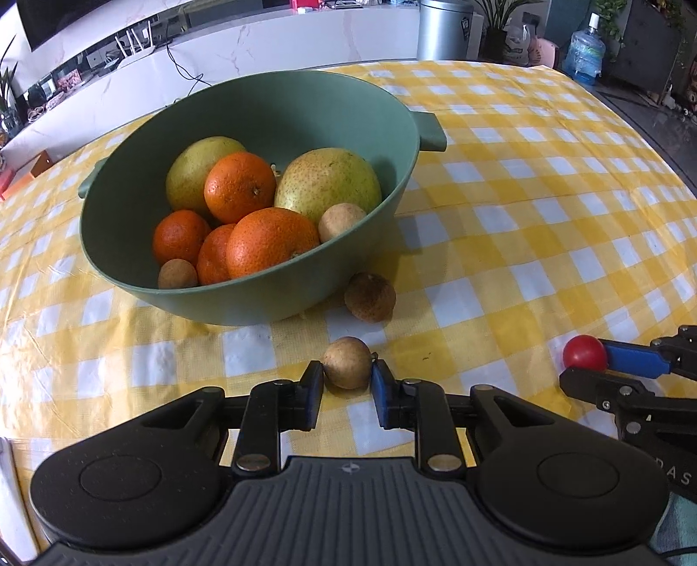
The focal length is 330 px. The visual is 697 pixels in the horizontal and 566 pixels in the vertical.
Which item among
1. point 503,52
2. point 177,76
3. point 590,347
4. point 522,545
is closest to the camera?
point 522,545

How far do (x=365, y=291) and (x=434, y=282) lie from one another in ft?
0.170

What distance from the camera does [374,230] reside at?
12.9 cm

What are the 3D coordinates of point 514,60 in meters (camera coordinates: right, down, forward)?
(1.018, -1.426, 1.435)

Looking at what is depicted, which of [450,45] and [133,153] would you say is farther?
[450,45]

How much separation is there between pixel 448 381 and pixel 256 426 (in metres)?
0.118

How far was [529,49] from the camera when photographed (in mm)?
1399

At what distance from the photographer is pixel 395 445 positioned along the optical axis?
0.149m

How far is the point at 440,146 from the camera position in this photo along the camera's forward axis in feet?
0.485

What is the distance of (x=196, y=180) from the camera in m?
0.180

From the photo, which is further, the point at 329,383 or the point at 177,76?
the point at 177,76

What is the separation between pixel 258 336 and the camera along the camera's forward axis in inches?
7.11

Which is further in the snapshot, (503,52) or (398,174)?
(503,52)

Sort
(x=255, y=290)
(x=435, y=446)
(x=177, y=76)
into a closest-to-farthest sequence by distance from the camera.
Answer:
(x=435, y=446), (x=255, y=290), (x=177, y=76)

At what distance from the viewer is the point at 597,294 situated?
18.9cm

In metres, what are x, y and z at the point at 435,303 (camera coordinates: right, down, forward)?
(0.051, 0.007, 0.189)

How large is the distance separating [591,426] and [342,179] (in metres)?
0.205

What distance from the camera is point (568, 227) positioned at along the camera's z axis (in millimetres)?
221

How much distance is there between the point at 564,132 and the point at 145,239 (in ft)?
1.476

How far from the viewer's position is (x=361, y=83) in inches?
7.23

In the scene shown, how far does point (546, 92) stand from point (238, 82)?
0.454 m

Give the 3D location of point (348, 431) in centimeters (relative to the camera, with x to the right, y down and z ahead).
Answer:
(-0.1, 7.0, 15.3)

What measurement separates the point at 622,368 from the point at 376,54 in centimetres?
171.3
